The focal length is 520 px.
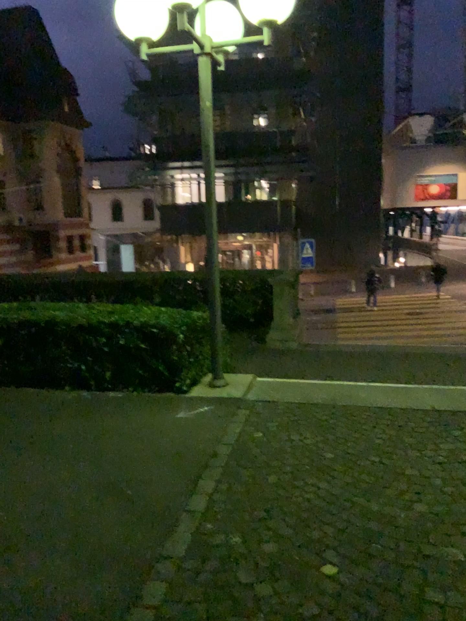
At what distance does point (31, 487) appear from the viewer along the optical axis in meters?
3.33

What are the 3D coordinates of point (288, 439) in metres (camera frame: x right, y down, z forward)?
(0.44, 1.04, 3.98)

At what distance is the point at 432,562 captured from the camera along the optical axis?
8.09 ft

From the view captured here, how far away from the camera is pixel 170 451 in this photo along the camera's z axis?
3.80 m

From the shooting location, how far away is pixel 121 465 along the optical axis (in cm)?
359

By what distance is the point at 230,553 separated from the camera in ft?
8.45

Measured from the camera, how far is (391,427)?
4.16m

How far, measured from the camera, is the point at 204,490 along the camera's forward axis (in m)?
3.22

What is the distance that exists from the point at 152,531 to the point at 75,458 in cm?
122

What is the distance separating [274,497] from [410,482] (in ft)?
2.89

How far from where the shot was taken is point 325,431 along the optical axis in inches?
162

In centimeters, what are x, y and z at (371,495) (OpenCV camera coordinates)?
(84, 115, 312)

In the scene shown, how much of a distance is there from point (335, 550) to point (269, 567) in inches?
14.0

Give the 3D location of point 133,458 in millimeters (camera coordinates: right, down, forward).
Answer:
(-705, 1109, 3705)

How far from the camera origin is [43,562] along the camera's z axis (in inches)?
100
